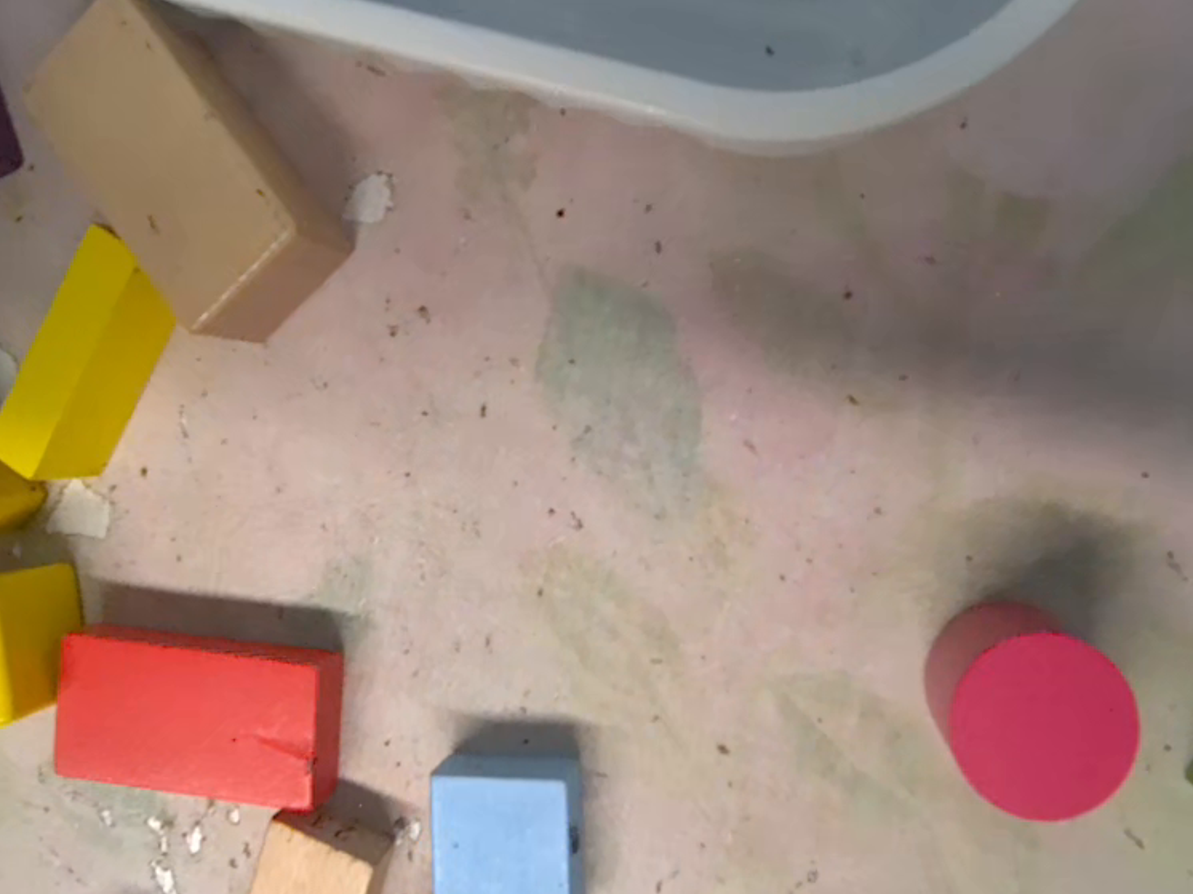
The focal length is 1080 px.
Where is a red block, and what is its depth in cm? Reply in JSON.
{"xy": [183, 715], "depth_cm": 22.6}
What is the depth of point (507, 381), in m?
0.22
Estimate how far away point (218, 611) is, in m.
0.24
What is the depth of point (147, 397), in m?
0.24
